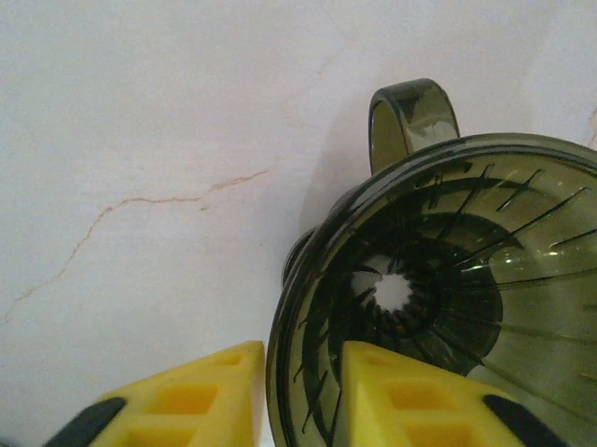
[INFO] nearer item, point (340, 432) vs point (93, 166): point (340, 432)
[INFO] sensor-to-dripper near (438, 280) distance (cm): 15
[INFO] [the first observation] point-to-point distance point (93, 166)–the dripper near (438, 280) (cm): 15
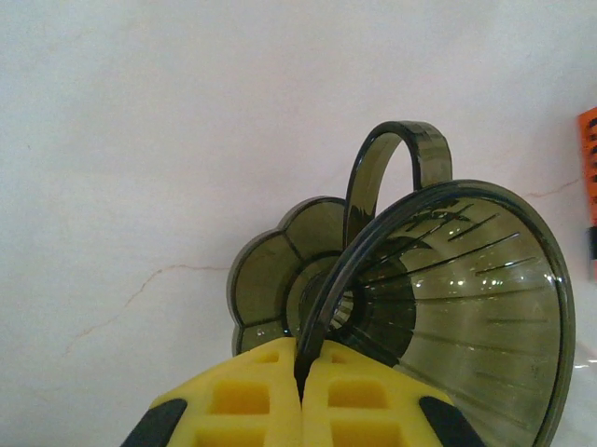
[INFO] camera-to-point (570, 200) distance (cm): 27
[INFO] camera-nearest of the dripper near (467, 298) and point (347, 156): dripper near (467, 298)
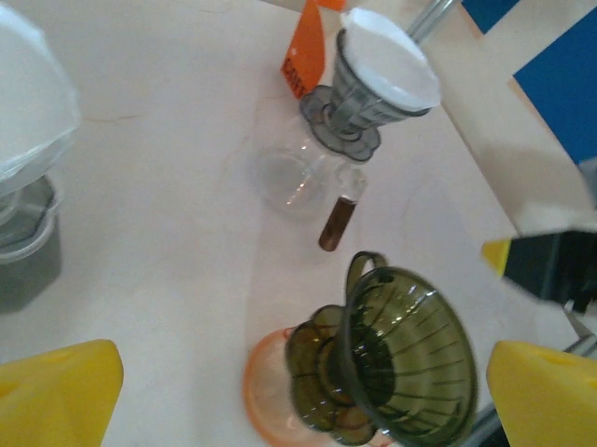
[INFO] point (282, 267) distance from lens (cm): 40
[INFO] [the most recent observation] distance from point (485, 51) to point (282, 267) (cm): 68
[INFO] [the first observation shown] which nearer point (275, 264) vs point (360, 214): point (360, 214)
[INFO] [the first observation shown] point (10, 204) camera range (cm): 15
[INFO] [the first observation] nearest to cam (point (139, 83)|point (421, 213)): point (421, 213)
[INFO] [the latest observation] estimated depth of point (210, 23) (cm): 53
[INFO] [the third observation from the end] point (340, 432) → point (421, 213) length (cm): 6
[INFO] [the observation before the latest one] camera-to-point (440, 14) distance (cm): 26
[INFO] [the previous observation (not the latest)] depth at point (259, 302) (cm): 14
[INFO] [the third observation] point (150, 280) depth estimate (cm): 32
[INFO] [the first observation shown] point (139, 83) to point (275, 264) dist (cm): 10
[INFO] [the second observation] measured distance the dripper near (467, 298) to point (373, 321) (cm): 4
